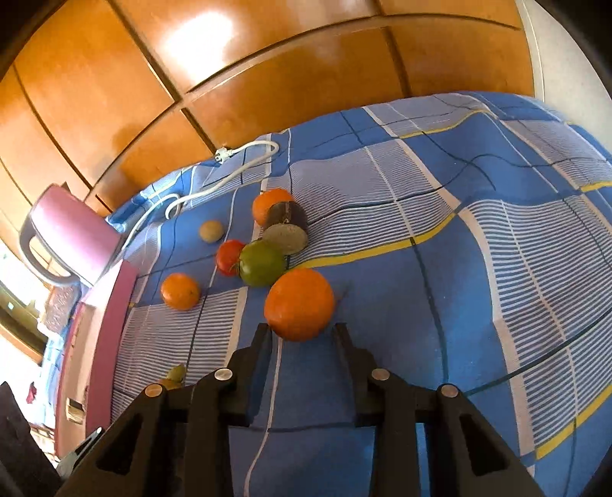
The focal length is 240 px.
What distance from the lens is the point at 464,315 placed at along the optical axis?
98 mm

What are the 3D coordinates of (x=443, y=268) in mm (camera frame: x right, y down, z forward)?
(84, 1, 120)

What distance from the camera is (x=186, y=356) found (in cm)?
16.1

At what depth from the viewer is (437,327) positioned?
10.2 cm

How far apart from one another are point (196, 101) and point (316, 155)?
28.1 centimetres

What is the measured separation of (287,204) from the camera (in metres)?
0.18

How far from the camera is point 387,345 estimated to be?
0.361 feet

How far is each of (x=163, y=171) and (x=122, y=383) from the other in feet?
1.46

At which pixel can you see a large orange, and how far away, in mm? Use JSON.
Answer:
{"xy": [299, 304], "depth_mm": 112}

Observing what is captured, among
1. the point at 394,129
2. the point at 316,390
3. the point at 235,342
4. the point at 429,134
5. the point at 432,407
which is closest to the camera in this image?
the point at 432,407

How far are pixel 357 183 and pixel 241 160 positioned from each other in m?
0.22

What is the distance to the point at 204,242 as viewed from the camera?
250 mm

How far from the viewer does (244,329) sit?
0.516 ft

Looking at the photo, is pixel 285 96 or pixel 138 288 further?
pixel 285 96

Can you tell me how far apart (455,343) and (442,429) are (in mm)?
53

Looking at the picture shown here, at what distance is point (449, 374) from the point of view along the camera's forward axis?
8.6cm

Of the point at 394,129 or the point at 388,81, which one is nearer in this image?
the point at 394,129

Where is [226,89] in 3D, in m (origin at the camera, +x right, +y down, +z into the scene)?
(-0.133, -0.315, 0.315)
